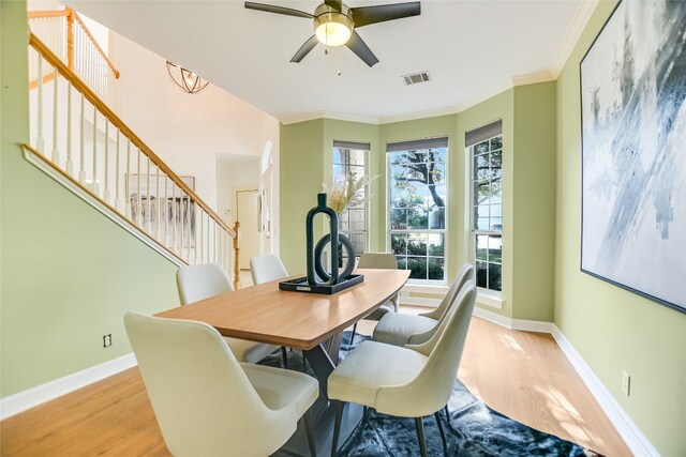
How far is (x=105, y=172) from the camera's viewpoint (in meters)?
2.49

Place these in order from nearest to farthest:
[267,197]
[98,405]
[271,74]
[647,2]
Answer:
[647,2] < [98,405] < [271,74] < [267,197]

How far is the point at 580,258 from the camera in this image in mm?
2355

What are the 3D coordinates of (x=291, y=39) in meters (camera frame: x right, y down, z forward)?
(-0.43, -1.56, 2.53)

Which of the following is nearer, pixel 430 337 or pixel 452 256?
pixel 430 337

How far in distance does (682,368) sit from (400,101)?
351 cm

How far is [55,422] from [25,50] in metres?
2.29

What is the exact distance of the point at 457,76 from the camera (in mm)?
3238

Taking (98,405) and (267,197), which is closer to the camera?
(98,405)

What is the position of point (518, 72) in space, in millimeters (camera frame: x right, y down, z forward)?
(1783, -1593, 3123)

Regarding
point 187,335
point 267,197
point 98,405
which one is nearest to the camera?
point 187,335

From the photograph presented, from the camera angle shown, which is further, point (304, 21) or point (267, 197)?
point (267, 197)

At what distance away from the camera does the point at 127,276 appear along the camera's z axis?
2520mm

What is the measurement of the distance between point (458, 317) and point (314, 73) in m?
2.83

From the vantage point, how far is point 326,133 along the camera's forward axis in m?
4.25

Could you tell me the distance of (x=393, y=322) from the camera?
2104 millimetres

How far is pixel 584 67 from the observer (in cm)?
223

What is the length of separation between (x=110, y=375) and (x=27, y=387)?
49 cm

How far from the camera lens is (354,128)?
175 inches

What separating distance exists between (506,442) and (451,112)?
3773 millimetres

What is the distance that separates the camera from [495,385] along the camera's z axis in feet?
7.22

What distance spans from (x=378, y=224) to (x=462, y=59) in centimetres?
239

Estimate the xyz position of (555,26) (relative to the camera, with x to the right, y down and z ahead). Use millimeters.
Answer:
(1659, -1579, 2393)
